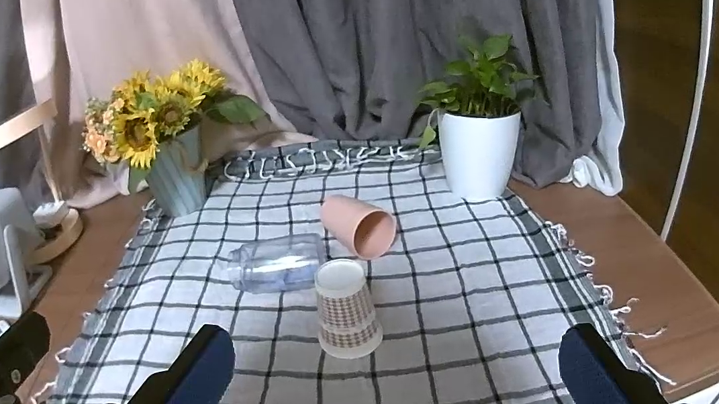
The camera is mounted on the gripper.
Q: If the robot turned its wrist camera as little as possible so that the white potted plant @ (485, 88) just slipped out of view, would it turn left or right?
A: Left
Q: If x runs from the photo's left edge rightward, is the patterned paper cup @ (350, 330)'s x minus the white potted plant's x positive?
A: No
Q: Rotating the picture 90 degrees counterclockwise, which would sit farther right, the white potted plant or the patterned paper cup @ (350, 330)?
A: The patterned paper cup
